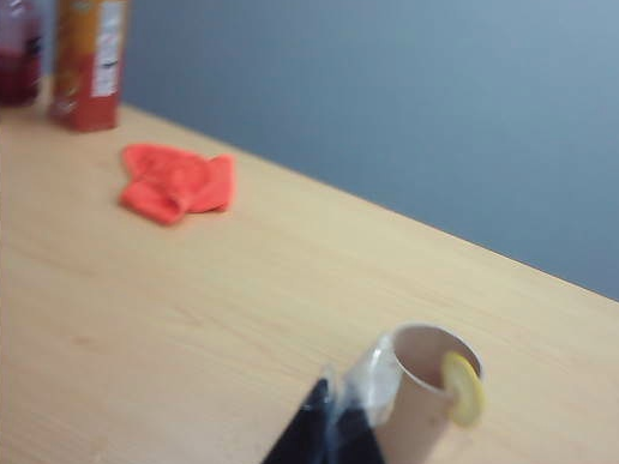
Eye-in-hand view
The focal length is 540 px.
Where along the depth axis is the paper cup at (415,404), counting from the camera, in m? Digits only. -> 0.400
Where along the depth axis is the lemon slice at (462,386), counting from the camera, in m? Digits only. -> 0.388
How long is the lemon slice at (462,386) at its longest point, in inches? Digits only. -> 2.1
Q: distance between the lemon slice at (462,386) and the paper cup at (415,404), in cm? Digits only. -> 3.9
